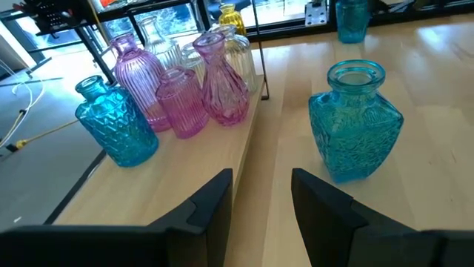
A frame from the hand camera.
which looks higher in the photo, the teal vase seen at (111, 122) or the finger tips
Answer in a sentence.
In the photo, the teal vase seen at (111, 122) appears higher than the finger tips.
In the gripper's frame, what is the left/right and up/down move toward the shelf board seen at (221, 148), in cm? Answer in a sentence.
It's 3.2 cm left and 5.9 cm down in the gripper's frame.
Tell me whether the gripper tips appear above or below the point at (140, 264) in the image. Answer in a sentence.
In the image, the gripper tips are above the point at (140, 264).
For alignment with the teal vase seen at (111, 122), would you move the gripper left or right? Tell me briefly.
Left, no doubt.
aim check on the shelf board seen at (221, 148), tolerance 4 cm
no
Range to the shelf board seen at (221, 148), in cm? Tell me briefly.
29.3 cm, roughly.
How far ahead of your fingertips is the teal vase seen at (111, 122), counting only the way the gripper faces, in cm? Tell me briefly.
Looks like 15.6 cm.
